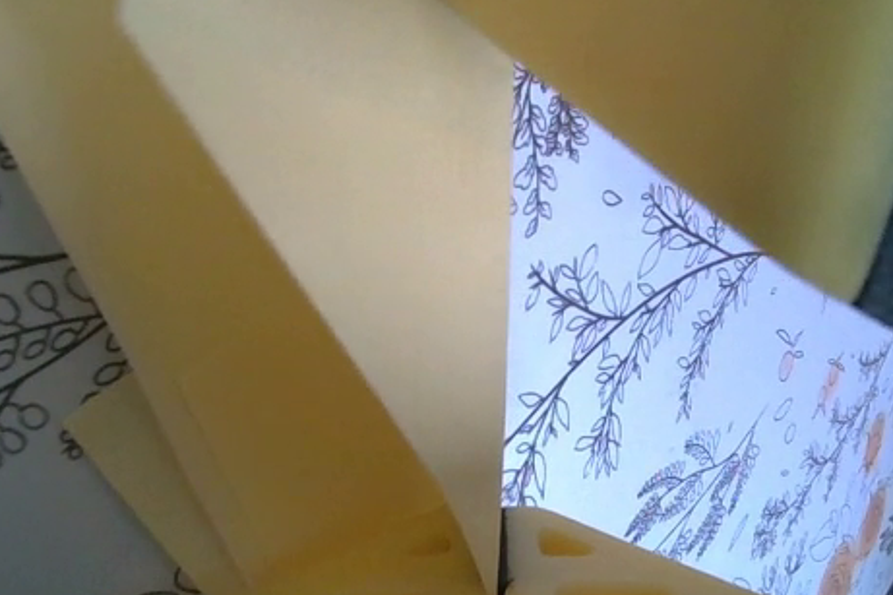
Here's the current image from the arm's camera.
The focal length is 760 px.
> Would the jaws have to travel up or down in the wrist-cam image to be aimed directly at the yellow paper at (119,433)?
Up, in the image.
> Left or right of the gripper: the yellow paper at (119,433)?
It's left for the yellow paper at (119,433).
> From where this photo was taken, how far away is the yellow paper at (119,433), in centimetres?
That's 7.1 cm.
